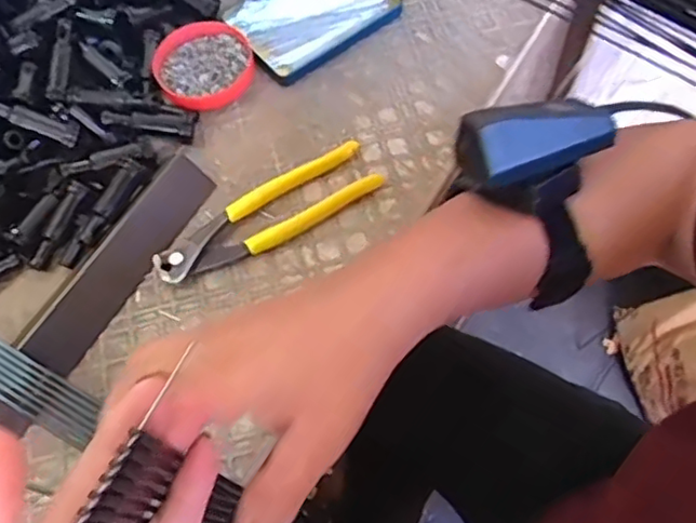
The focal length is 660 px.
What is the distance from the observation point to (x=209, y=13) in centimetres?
55.7

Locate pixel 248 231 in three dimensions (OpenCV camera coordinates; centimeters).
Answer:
(-7.1, -2.1, 46.8)

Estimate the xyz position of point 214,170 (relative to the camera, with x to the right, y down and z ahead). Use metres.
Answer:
(-0.101, -0.069, 0.499)

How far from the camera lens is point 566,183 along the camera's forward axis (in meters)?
0.310

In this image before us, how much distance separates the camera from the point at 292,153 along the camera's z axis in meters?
0.502

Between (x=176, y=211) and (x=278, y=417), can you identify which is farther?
(x=176, y=211)

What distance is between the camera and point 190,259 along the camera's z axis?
1.477 ft

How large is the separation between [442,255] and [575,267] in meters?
0.078

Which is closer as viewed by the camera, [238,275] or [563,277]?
[563,277]

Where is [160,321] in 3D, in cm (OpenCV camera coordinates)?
(-12.6, 4.0, 44.5)

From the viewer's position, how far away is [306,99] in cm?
52.0

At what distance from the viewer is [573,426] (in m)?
0.577

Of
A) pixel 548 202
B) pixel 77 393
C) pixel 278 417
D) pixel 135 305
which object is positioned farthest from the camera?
pixel 135 305

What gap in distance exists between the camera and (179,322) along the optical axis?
44.5 centimetres

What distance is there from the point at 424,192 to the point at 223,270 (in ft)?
0.505

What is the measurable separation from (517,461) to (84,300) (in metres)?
0.397

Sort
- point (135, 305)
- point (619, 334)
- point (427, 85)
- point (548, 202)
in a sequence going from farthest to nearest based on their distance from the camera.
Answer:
point (619, 334), point (427, 85), point (135, 305), point (548, 202)

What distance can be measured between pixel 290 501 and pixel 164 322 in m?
0.220

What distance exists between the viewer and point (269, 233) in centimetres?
45.9

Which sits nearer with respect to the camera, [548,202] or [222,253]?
[548,202]

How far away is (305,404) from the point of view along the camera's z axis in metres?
0.265

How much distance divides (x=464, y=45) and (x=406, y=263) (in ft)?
1.024

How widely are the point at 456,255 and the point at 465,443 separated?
371mm
